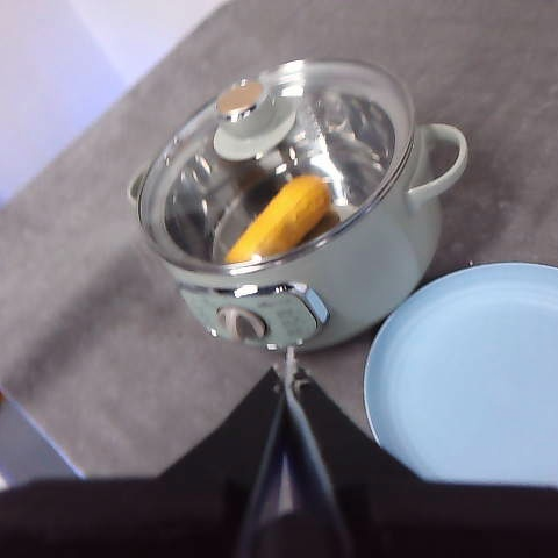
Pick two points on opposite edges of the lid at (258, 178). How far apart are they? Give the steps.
Real size ≈ 23.4 cm
Edges: (159, 253), (393, 78)
Size in the image = √((393 − 159)² + (253 − 78)²) = 292 px
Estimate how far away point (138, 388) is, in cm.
51.0
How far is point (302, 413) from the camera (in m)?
0.10
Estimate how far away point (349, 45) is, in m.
0.75
